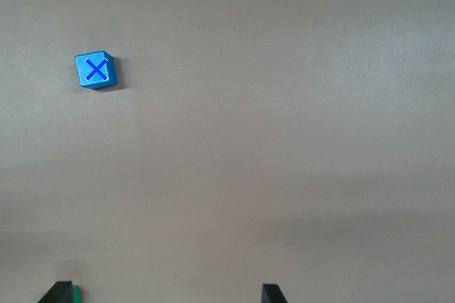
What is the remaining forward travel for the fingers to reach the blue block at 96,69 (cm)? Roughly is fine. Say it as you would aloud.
Thirty-seven centimetres
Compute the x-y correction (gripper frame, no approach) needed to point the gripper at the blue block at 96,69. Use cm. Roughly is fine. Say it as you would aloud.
Left fourteen centimetres and up nineteen centimetres
